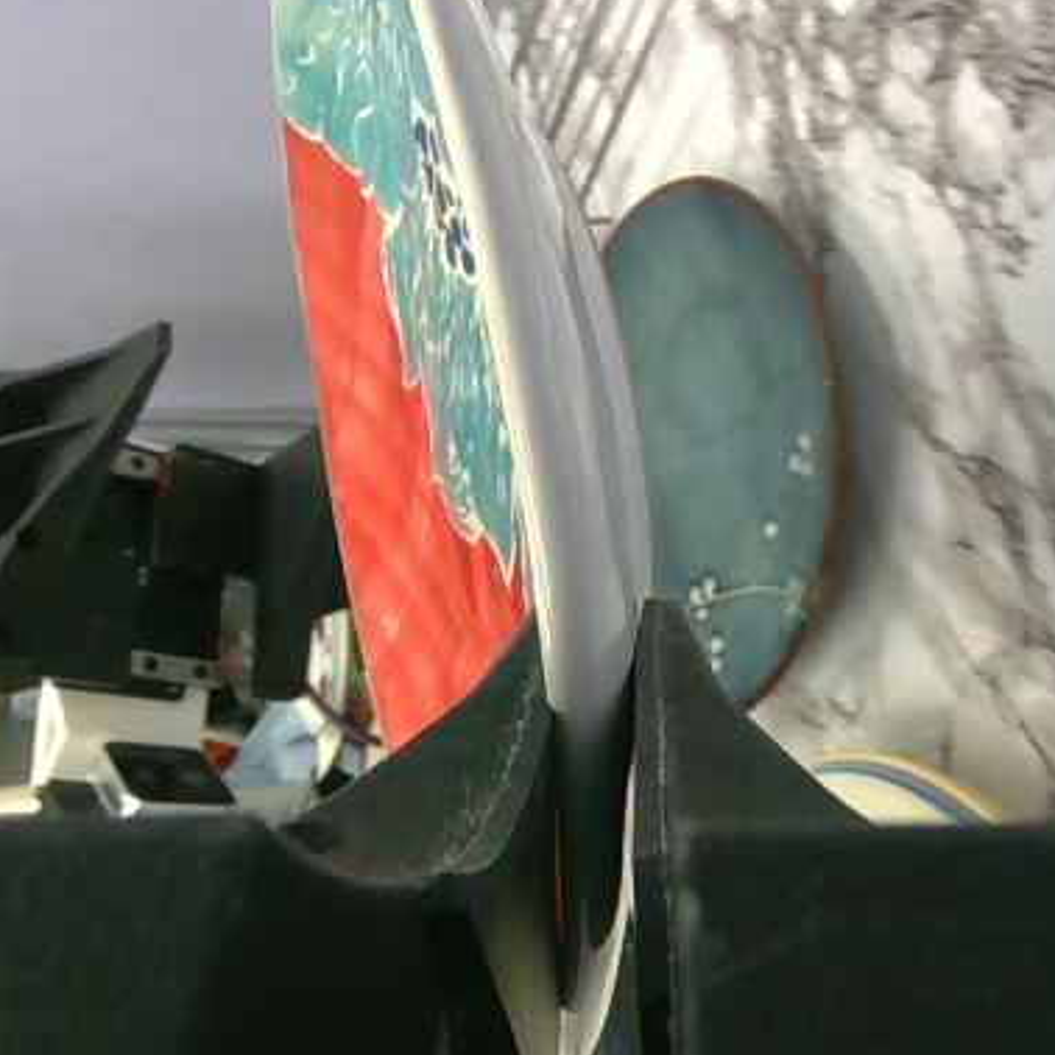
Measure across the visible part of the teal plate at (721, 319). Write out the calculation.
True span ≈ 18.6 cm
Opposite edges: (699, 180), (776, 677)
Apparent span = √((776 − 699)² + (677 − 180)²) = 503 px
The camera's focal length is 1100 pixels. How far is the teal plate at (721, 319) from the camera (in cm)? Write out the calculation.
Distance = focal length × true span / apparent span = 1100 × 18.6 / 503 = 40.7 cm
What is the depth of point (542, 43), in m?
0.607
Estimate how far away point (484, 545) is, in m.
0.216
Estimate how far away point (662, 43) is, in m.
0.488
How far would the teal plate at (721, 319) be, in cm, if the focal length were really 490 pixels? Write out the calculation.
Distance = focal length × true span / apparent span = 490 × 18.6 / 503 = 18.1 cm
